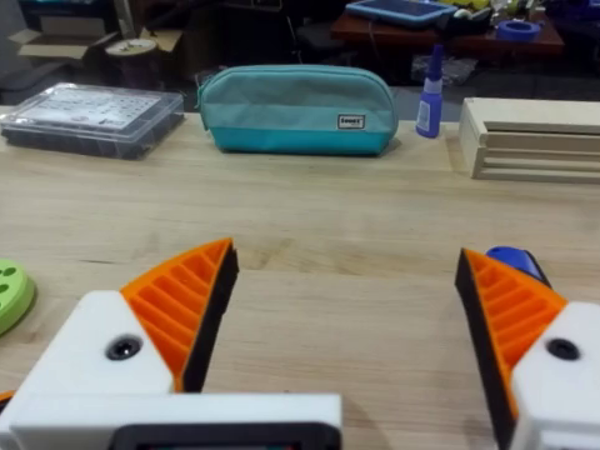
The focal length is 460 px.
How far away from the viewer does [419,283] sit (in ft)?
1.283

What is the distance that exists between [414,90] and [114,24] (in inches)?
97.76

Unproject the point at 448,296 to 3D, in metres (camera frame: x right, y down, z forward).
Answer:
(0.125, 0.060, 0.377)

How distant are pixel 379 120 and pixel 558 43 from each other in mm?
1007

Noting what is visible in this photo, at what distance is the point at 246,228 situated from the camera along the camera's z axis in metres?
0.461

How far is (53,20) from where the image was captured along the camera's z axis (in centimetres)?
306.7

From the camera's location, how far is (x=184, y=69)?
3.139 metres

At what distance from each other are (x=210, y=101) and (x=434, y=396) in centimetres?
42.4

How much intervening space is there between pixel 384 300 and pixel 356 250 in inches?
2.56

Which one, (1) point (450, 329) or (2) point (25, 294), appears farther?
(2) point (25, 294)

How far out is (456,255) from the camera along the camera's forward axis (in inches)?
16.39

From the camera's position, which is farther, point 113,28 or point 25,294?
point 113,28

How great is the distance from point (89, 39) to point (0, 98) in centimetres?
67.0

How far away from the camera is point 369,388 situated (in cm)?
31.5

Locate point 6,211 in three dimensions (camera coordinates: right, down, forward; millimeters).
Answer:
(-303, -14, 498)

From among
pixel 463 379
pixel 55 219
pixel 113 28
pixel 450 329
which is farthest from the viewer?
pixel 113 28

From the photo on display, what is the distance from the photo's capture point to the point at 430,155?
0.561 meters

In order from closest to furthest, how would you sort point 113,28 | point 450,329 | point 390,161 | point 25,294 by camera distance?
point 450,329
point 25,294
point 390,161
point 113,28

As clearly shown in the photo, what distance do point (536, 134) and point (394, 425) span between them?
1.194 ft

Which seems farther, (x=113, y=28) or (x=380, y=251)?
(x=113, y=28)

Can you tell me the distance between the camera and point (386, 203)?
1.590ft

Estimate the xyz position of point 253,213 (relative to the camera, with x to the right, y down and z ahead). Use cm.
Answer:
(-4.8, -1.2, 48.0)

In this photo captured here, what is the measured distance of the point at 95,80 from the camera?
3.014 meters
